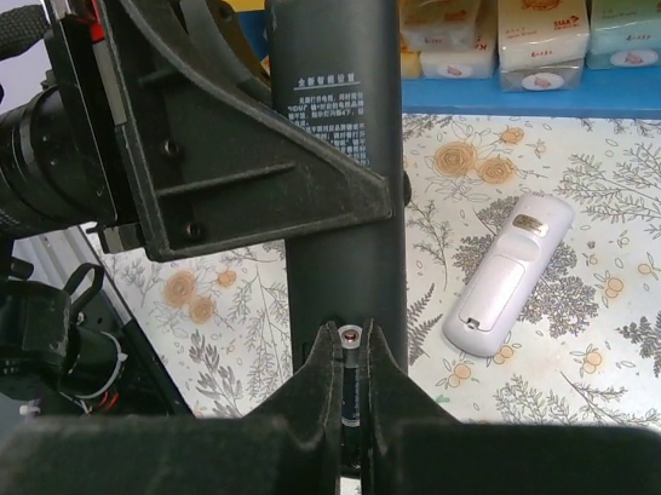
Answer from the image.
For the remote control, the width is 4.3 centimeters.
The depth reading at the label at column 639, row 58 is 39.1 centimeters.
